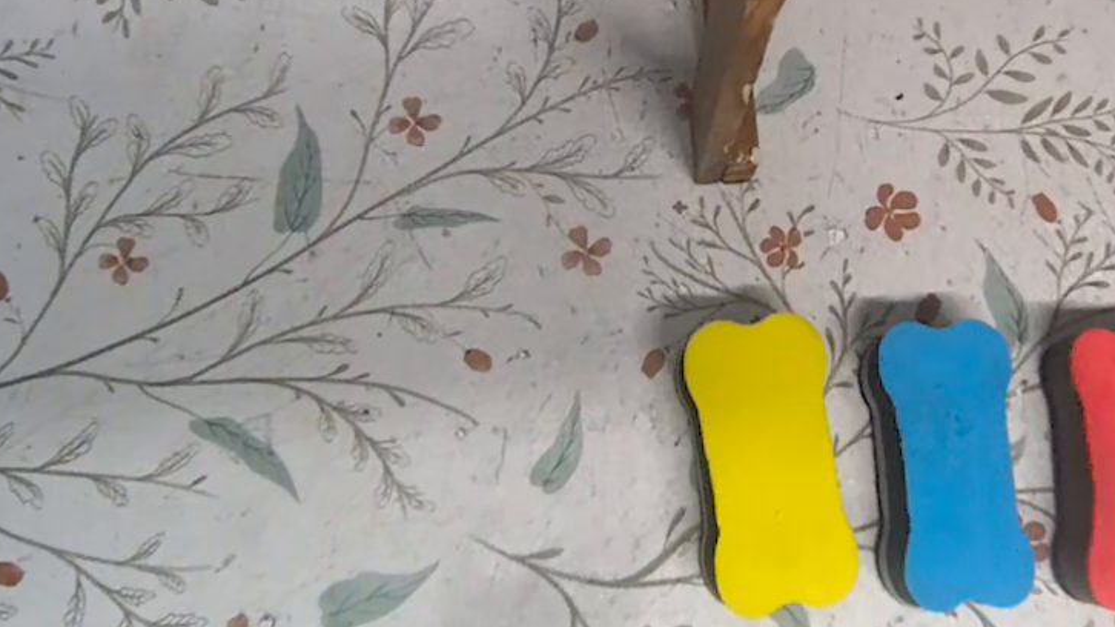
The span of the yellow eraser at column 750, row 368 from edge to edge is 34mm.
Between the yellow eraser at column 750, row 368 and the blue eraser at column 956, row 554, the distance is 70mm.
The blue eraser at column 956, row 554 is approximately 35mm in width.
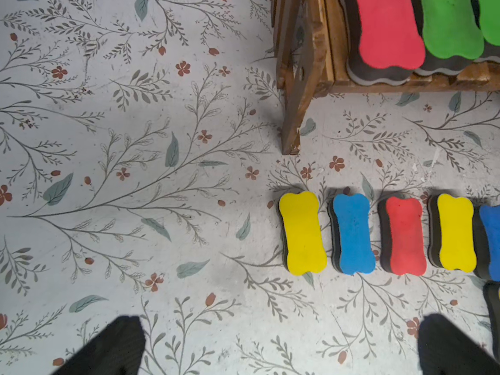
Between the yellow eraser at column 297, row 206 and the blue eraser at column 353, row 260, the distance is 71mm.
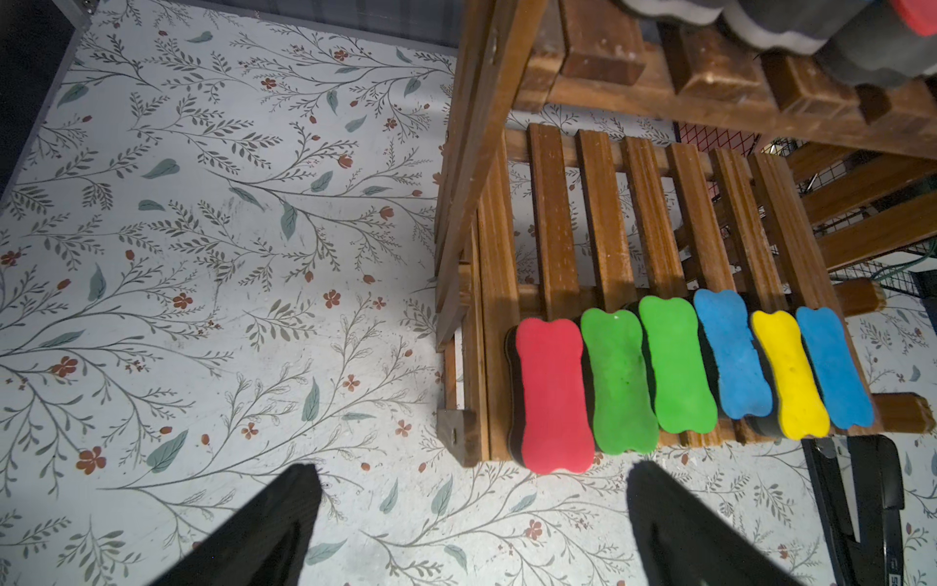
Between the red eraser at column 558, row 444 and the blue eraser at column 720, row 308, the distance is 132mm.
